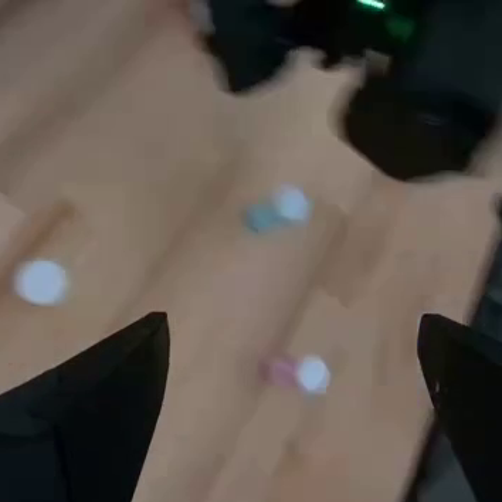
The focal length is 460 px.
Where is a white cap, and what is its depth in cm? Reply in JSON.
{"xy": [41, 281], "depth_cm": 26.6}
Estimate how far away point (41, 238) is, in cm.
32.6
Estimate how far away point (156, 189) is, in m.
0.37
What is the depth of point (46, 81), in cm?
34.2
